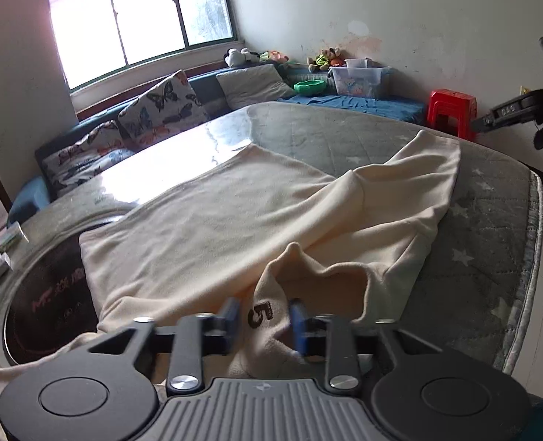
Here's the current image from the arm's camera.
From this vantage point, how far off is the quilted table cover seen at (x=484, y=237)? Report lengths in inches. Answer: 7.9 inches
From this vantage point, how far off is the surface at (x=442, y=216)? Report lengths in inches. Answer: 8.5 inches
From this vantage point, how far off is the cream sweatshirt seen at (x=226, y=218)? Report lengths in inches. Answer: 10.9 inches
From this vantage point, how far off is the round black hob seen at (x=42, y=292)? Report lengths in inches. Answer: 9.4 inches
From this vantage point, how far off is the surface at (x=176, y=264)? Report lengths in inches. Answer: 9.2 inches
From this vantage point, how far off is the surface at (x=318, y=91)? Report lengths in inches. Answer: 81.4 inches
